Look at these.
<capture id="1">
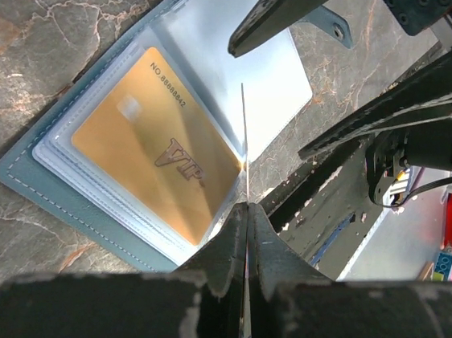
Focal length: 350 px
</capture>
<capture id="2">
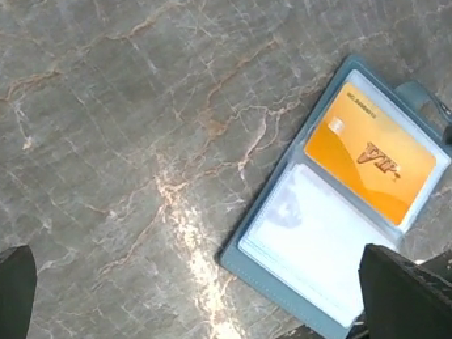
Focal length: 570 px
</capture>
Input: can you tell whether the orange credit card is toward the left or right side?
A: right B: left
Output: A
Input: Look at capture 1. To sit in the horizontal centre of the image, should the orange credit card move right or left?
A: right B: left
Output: A
